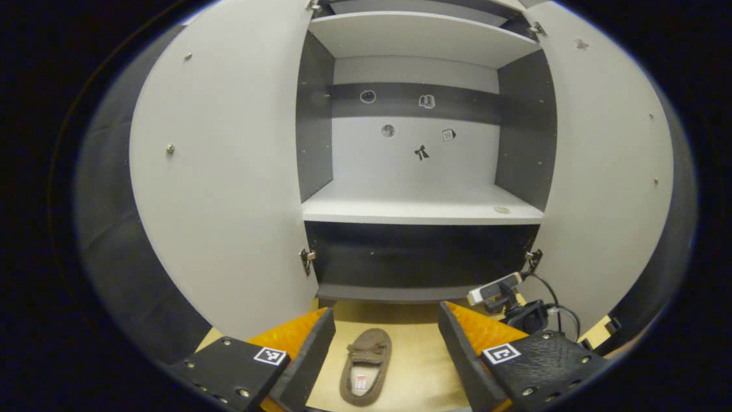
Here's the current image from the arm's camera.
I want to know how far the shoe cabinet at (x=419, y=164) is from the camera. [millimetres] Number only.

580

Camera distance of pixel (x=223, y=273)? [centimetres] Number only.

16.7

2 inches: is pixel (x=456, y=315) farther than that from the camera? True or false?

true

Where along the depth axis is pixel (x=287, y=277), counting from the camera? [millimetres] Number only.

304

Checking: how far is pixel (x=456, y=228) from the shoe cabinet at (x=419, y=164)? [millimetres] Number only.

265

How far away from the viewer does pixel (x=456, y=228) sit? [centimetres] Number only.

61.9

